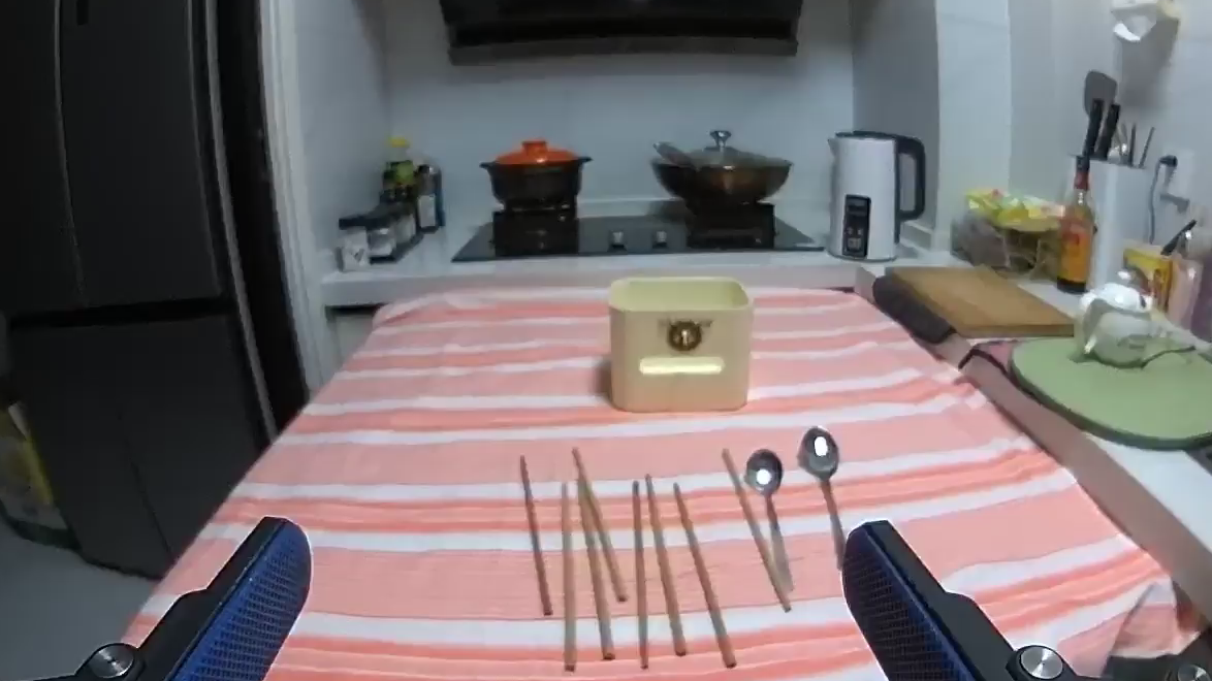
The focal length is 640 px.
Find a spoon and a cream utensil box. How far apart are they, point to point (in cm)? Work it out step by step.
Spoon: at (764, 473), depth ≈ 56.9 cm
Cream utensil box: at (678, 328), depth ≈ 69.8 cm
Difference in the image plane ≈ 15.1 cm
Depth difference = 69.8 − 56.9 = 12.9 cm
Total distance = √(difference in the image plane² + depth difference²) = √(15.1² + 12.9²) = 19.9 cm
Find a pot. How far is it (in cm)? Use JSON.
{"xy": [719, 174], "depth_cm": 126.3}
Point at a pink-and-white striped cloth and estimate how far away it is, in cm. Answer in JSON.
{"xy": [420, 673], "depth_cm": 37.6}
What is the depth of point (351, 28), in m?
1.295
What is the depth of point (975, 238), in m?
1.074
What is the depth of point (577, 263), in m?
1.190
